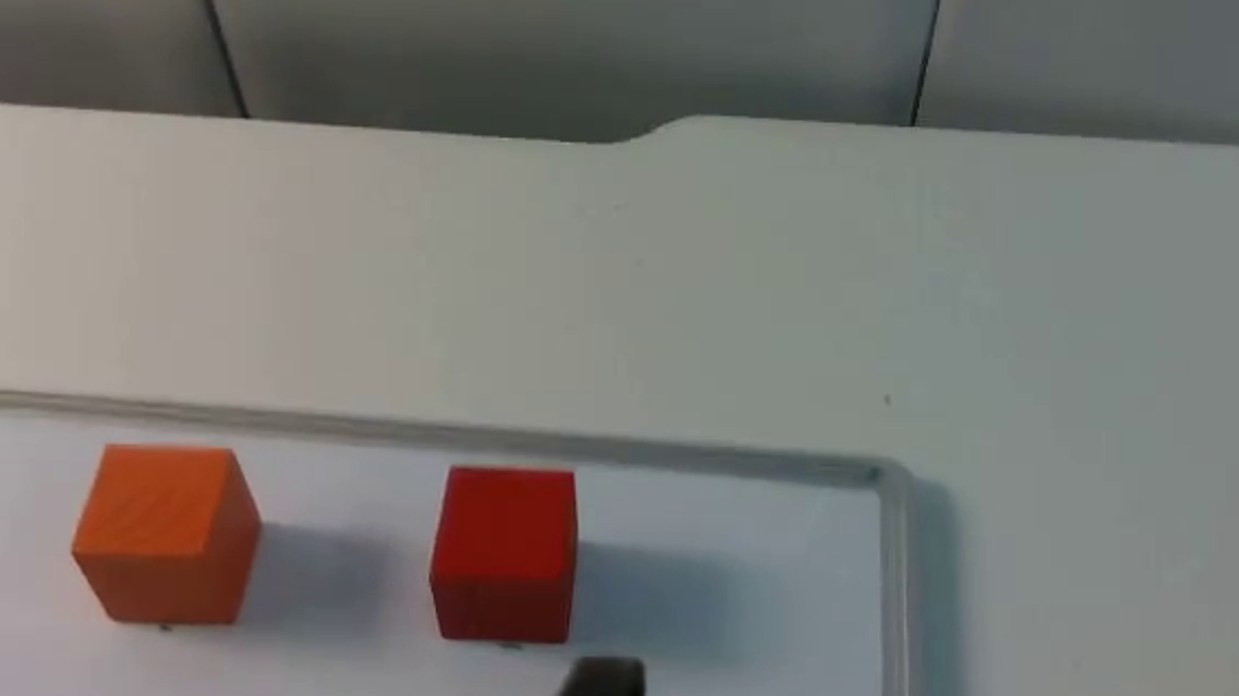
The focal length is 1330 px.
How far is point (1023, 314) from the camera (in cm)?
65.7
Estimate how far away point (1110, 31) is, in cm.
72.5
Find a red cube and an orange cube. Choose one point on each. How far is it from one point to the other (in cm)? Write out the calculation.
Red cube: pixel (508, 548), depth ≈ 49.7 cm
Orange cube: pixel (167, 530), depth ≈ 49.6 cm
Offset in the image plane ≈ 12.5 cm
Depth offset = 49.7 − 49.6 = 0.1 cm
Total distance = √(offset in the image plane² + depth offset²) = √(12.5² + 0.1²) = 12.5 cm
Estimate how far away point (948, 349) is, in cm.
64.2
